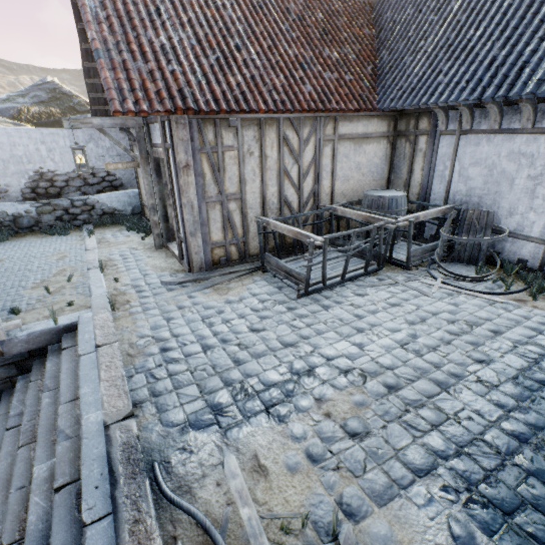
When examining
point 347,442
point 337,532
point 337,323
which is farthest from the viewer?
point 337,323

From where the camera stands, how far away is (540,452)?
2845 millimetres

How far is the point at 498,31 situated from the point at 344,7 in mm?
4664

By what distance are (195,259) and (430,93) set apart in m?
5.45

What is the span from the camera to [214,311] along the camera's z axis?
5.13 meters

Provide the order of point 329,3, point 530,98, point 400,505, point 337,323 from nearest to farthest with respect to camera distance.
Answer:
point 400,505, point 337,323, point 530,98, point 329,3

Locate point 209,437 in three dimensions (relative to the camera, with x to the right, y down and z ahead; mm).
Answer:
(-594, 1546, 3010)

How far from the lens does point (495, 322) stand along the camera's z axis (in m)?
4.68

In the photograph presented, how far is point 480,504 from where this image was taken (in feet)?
8.09

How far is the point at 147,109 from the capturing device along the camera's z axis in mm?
4863

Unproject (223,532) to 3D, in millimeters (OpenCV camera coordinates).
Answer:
(-348, 1839, 2278)

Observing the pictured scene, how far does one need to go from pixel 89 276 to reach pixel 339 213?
17.3 ft

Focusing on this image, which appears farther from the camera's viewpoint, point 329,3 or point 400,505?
point 329,3

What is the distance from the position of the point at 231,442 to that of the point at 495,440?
7.78 ft

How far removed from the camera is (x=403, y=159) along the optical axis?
7803 millimetres

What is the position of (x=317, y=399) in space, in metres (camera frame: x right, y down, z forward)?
(0.46, 1.34, 3.42)

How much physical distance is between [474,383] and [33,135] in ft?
39.8

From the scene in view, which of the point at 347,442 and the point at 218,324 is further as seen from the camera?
the point at 218,324

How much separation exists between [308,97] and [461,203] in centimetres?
387

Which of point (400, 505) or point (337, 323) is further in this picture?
point (337, 323)

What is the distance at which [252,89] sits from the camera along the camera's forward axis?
5.81 metres

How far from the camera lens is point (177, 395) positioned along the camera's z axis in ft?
11.5

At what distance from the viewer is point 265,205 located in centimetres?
657
